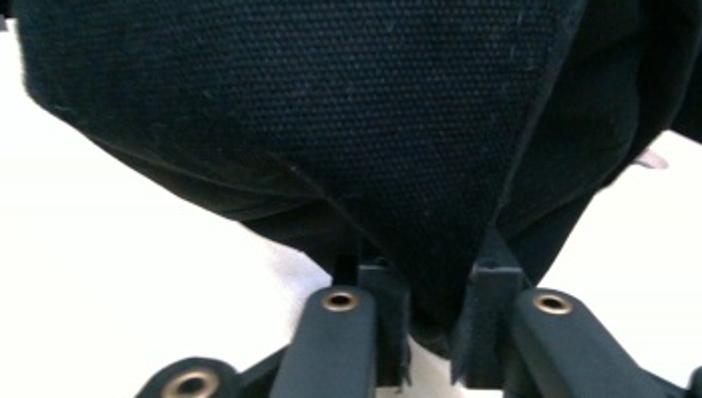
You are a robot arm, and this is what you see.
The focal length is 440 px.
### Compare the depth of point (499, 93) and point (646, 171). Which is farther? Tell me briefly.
Looks like point (646, 171).

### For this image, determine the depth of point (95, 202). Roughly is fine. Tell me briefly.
It's roughly 29cm from the lens.

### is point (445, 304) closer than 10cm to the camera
Yes.

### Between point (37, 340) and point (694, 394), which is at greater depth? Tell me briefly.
That would be point (37, 340).

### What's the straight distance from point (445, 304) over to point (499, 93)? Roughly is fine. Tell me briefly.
Somewhere around 4cm.

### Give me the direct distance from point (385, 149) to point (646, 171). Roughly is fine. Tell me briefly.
The distance is about 39cm.

